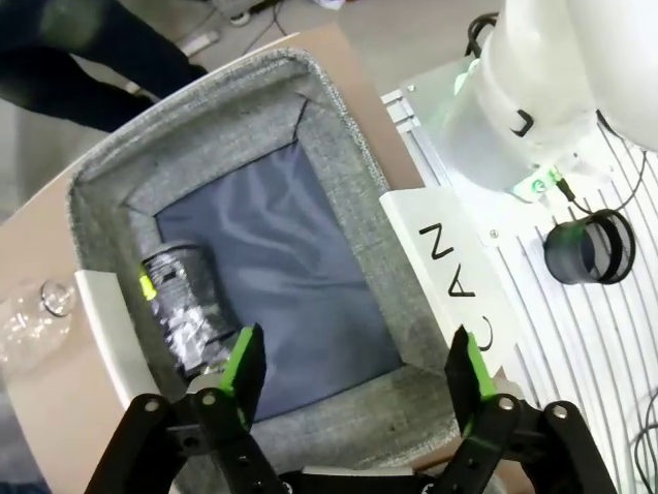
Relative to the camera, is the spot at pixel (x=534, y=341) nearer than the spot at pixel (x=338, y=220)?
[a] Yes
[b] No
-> b
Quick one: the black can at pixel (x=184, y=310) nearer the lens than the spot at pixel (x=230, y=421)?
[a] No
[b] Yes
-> a
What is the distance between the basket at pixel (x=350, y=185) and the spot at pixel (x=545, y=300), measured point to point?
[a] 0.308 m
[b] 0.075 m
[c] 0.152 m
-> a
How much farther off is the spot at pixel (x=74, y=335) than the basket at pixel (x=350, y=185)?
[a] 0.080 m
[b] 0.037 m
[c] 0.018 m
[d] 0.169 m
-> b
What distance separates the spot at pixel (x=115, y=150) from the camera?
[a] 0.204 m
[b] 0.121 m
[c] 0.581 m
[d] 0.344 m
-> a
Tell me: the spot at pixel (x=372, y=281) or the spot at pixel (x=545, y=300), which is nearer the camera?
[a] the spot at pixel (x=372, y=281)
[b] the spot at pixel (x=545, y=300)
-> a
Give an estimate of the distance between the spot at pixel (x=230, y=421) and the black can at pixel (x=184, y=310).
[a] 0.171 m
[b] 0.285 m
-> a
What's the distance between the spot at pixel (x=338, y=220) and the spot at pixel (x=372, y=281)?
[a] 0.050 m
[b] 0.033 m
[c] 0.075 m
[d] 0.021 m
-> a
